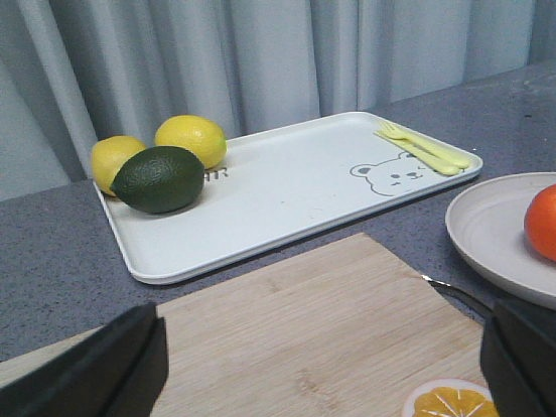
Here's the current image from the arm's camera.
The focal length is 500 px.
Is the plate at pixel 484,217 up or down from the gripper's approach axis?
down
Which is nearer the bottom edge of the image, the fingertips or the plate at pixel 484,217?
the fingertips
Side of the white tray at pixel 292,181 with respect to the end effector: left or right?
left
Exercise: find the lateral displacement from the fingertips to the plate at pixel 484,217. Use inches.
6.0 to the right
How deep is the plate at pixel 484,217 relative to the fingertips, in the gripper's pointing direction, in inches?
12.7
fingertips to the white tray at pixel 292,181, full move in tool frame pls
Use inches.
1.1 to the left, 3.1 down and 17.0 forward
